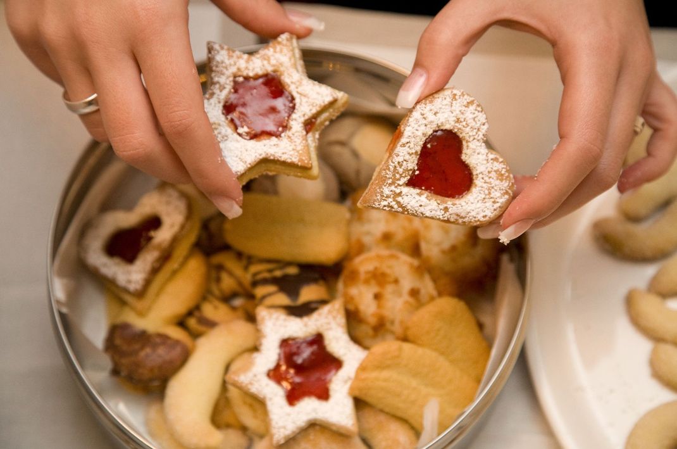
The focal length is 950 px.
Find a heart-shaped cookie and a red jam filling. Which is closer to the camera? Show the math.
Heart-shaped cookie: pixel (442, 164), depth ~ 32.4 cm
Red jam filling: pixel (305, 368), depth ~ 36.5 cm
Compare the depths: 32.4 < 36.5
Closer to the camera: heart-shaped cookie
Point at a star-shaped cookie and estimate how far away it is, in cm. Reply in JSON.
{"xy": [271, 105], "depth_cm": 34.3}
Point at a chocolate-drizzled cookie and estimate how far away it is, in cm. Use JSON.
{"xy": [287, 285], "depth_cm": 38.6}
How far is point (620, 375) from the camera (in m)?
0.377
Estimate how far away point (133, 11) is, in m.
0.310
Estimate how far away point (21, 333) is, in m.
0.398
